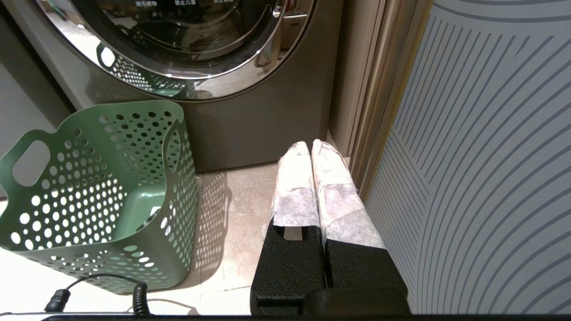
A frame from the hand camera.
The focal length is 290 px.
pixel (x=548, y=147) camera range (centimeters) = 22
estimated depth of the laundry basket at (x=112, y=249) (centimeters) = 47
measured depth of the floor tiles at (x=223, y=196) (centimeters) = 88
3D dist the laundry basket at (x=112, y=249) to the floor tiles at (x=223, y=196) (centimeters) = 41
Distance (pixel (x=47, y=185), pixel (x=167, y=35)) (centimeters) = 40
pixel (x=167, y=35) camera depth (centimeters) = 61
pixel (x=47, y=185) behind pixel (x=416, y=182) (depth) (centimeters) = 18
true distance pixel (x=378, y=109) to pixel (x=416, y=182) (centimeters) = 12
